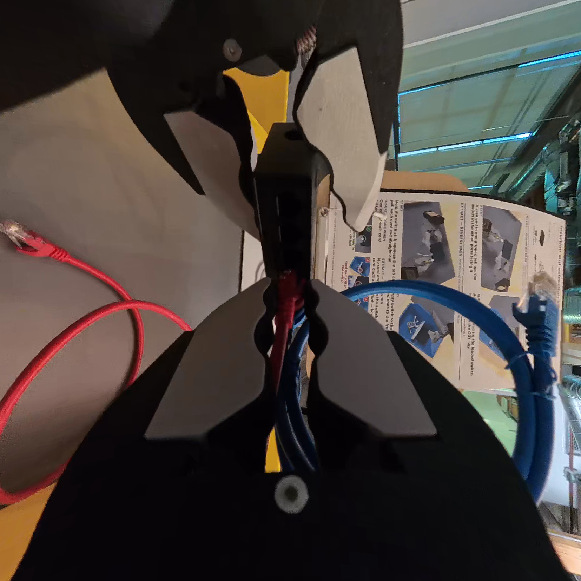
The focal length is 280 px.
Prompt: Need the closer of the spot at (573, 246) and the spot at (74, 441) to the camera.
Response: the spot at (74, 441)

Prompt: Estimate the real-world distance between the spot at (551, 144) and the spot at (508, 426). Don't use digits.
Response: twelve feet

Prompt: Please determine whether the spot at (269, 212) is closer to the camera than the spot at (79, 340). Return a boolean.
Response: true

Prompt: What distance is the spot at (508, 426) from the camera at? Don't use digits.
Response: twelve feet

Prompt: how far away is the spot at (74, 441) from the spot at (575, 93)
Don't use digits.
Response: eighteen feet

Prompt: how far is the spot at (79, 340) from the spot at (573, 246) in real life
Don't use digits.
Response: sixteen feet

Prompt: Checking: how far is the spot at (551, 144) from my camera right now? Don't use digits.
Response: twelve feet

